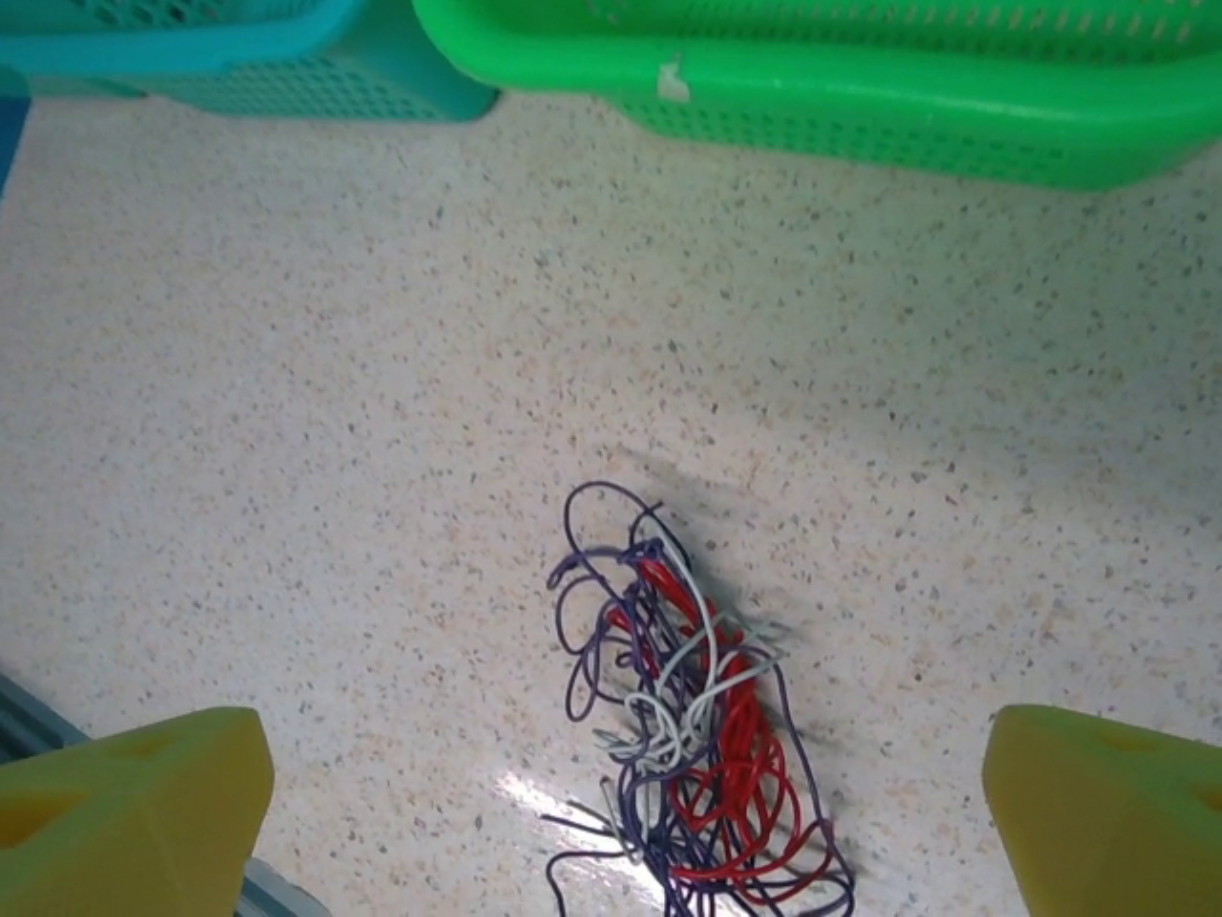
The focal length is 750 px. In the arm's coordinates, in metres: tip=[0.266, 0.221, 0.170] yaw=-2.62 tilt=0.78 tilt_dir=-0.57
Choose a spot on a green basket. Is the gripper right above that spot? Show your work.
Green basket: pixel (1066, 94)
Where the gripper would land: (833, 671)
Offset right in the picture: about 0.068 m
Offset up in the picture: about 0.113 m
Picture right, in the arm's axes = (cos(yaw), sin(yaw)) = (cos(-2.62), sin(-2.62)) = (-0.867, -0.498)
Picture up, in the arm's axes = (-sin(yaw), cos(yaw)) = (0.498, -0.867)
Move = offset right * picture right + offset up * picture up = 0.068 * (-0.867, -0.498) + 0.113 * (0.498, -0.867) = (-0.003, -0.132) m
New position = tip + move = (0.266, 0.221) + (-0.003, -0.132) = (0.263, 0.089) m
Distance to move = sqrt((-0.003)^2 + (-0.132)^2) = 0.132 m
Lined up (within 0.02 m)? 0.132 >= 0.02, so no
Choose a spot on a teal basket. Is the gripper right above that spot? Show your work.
Teal basket: pixel (264, 58)
Where the gripper would land: (833, 671)
Offset right in the picture: about -0.149 m
Offset up in the picture: about 0.195 m
Picture right, in the arm's axes = (cos(yaw), sin(yaw)) = (cos(-2.62), sin(-2.62)) = (-0.867, -0.498)
Picture up, in the arm's axes = (-sin(yaw), cos(yaw)) = (0.498, -0.867)
Move = offset right * picture right + offset up * picture up = -0.149 * (-0.867, -0.498) + 0.195 * (0.498, -0.867) = (0.226, -0.095) m
New position = tip + move = (0.266, 0.221) + (0.226, -0.095) = (0.492, 0.126) m
Distance to move = sqrt(0.226^2 + (-0.095)^2) = 0.245 m
Lined up (within 0.02 m)? 0.245 >= 0.02, so no
